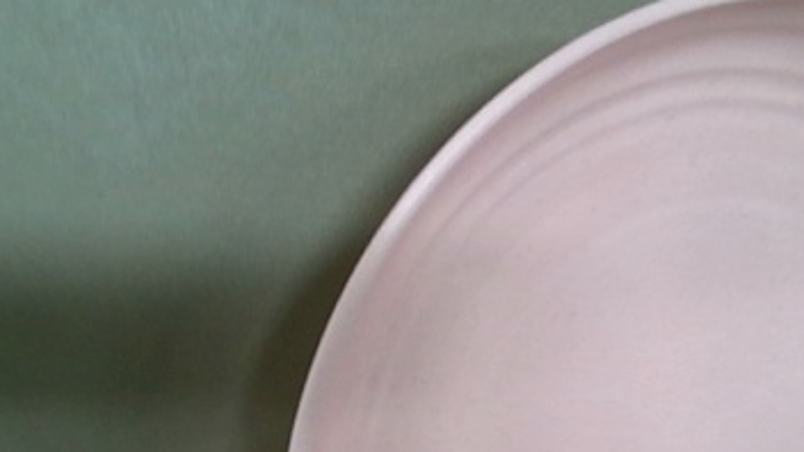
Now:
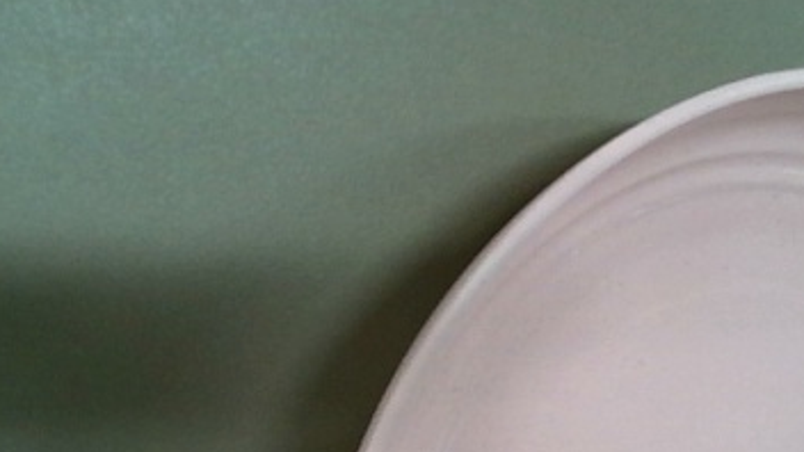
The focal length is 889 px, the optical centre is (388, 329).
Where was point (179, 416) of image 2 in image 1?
[262, 418]
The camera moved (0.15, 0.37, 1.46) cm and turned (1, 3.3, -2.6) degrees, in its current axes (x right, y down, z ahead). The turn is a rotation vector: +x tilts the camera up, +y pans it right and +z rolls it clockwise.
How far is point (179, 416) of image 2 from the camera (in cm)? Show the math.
Match in image 1: (262, 418)
Lens distortion: small
Corrected for the turn = (262, 418) rotated by (-1, -3.3, 2.6) degrees = (205, 428)
Disparity in x = 205 - 179 = 26 px
Pixels from centre = 205 - 388 = -183 px
Depth = (focal length · move right - pixels from centre · move ahead) / disparity = (889 · 0.15 - (-183) · 1.46) / 26 = (133.35 - (-267.18)) / 26 = 400.53 / 26 = 15.4 cm
